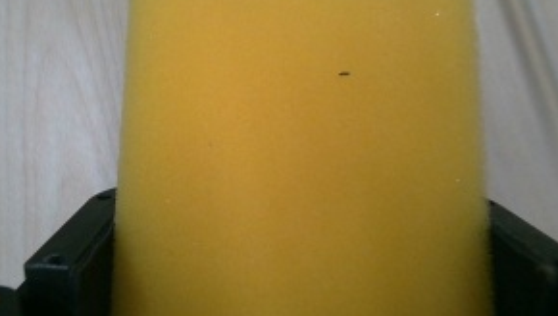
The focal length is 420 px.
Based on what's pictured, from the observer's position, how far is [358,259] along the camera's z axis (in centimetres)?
7.3

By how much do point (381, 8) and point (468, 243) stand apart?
46 mm

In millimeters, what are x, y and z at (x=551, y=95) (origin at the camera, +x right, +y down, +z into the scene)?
(87, -20, 142)

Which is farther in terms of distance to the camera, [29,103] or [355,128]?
[29,103]

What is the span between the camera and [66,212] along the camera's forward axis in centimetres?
12.0

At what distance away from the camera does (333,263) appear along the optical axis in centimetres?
7.3

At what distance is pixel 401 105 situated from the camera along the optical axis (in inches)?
3.12

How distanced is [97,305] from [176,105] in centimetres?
3.8

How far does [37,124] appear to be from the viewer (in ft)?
0.414

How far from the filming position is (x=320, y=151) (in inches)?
2.99

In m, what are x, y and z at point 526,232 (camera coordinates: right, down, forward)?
(0.044, 0.013, 0.078)

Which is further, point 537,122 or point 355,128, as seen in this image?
point 537,122

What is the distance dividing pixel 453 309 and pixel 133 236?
0.058 metres

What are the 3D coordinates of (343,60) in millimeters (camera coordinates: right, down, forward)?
(12, -18, 79)

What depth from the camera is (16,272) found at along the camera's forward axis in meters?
0.115

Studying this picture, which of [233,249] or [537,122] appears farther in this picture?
[537,122]

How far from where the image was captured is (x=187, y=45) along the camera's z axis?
0.078m

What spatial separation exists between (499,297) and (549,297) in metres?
0.012

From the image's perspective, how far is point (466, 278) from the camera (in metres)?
0.077

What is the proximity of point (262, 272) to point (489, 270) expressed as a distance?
42 millimetres

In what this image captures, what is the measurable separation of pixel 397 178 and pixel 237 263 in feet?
0.106
